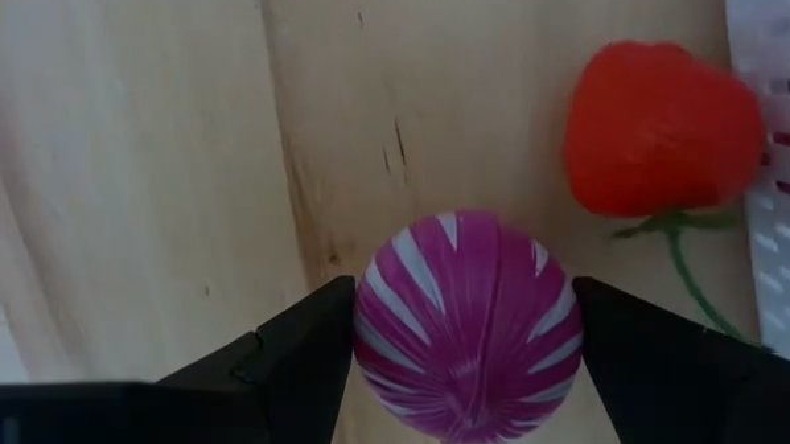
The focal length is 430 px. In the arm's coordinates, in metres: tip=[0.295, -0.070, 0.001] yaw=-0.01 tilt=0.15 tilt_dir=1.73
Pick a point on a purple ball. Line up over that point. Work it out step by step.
Purple ball: pixel (468, 317)
Spot straight below the gripper: (465, 299)
Error right in the image ≈ 0.000 m
Error up in the image ≈ 0.005 m, ignoring height (the point only appears below the landing spot because of the viewpoint)
Image right, in the arm's axes = (cos(yaw), sin(yaw)) = (cos(-0.01), sin(-0.01)) = (1.000, -0.010)
Image up, in the arm's axes = (-sin(yaw), cos(yaw)) = (0.010, 1.000)
Move = error right × image right + error up × image up = 0.000 × (1.000, -0.010) + 0.005 × (0.010, 1.000) = (0.000, 0.005) m
Target = tip + move = (0.295, -0.070) + (0.000, 0.005) = (0.295, -0.065) m
Length of the move = √(0.000² + 0.005²) = 0.005 m
Lined up to begin with (within 0.02 m)? 0.005 < 0.02, so yes
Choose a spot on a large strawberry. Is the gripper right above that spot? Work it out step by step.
Large strawberry: pixel (665, 123)
Spot straight below the gripper: (465, 299)
Error right in the image ≈ 0.039 m
Error up in the image ≈ 0.043 m
Image right, in the arm's axes = (cos(yaw), sin(yaw)) = (cos(-0.01), sin(-0.01)) = (1.000, -0.010)
Image up, in the arm's axes = (-sin(yaw), cos(yaw)) = (0.010, 1.000)
Move = error right × image right + error up × image up = 0.039 × (1.000, -0.010) + 0.043 × (0.010, 1.000) = (0.039, 0.043) m
Target = tip + move = (0.295, -0.070) + (0.039, 0.043) = (0.334, -0.027) m
Length of the move = √(0.039² + 0.043²) = 0.058 m
Lined up (within 0.02 m)? 0.058 ≥ 0.02, so no
